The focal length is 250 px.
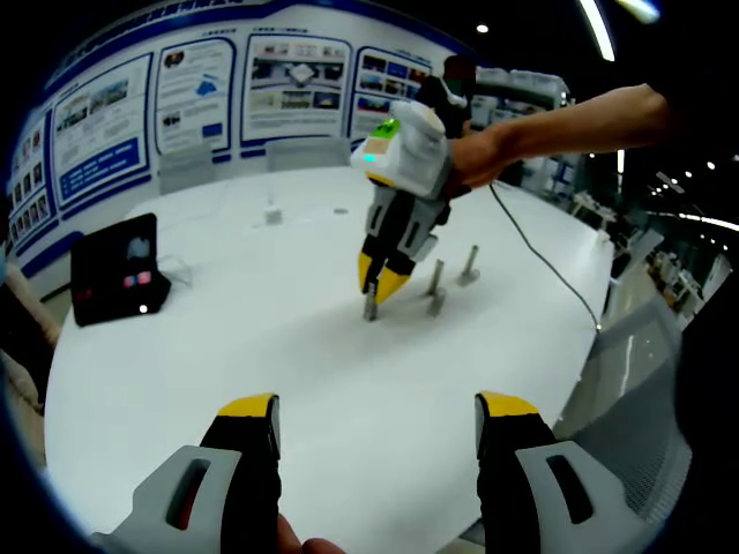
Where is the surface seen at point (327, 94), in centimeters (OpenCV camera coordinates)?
(-41.3, -169.6, 169.3)

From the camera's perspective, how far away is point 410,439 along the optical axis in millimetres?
186

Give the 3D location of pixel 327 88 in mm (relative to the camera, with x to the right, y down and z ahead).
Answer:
(-411, -1740, 1654)

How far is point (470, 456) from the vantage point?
171mm

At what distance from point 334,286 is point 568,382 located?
365 millimetres

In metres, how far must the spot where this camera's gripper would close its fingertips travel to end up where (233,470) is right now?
0.083

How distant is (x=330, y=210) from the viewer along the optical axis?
0.588 m

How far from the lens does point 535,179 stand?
1.878 m

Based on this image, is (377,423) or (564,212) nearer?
(377,423)

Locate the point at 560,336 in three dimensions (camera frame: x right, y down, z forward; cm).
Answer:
(30.3, 8.7, 30.6)

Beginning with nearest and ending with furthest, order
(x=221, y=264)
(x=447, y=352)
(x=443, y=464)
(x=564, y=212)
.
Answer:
(x=443, y=464), (x=447, y=352), (x=221, y=264), (x=564, y=212)

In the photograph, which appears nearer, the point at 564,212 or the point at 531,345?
the point at 531,345

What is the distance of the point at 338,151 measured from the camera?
1082mm

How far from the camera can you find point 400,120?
6.06 inches

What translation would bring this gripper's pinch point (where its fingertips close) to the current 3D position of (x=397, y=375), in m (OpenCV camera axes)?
(0.022, 0.038, 0.127)

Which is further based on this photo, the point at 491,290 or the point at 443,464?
the point at 491,290

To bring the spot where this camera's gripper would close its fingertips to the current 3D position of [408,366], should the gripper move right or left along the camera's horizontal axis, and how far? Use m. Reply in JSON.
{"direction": "right", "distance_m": 0.034}

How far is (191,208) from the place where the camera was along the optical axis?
0.561m

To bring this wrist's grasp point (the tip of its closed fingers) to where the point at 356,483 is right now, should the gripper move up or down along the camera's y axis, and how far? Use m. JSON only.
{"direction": "down", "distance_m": 0.103}

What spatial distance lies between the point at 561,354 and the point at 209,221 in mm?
762

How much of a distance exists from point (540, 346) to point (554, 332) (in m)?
0.056

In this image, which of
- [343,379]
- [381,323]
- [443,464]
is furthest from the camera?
[381,323]

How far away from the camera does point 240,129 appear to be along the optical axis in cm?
151.0

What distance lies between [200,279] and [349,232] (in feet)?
0.992

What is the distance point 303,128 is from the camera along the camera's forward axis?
1808 mm

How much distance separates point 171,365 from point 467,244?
22.81 inches

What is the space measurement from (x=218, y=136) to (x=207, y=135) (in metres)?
0.106
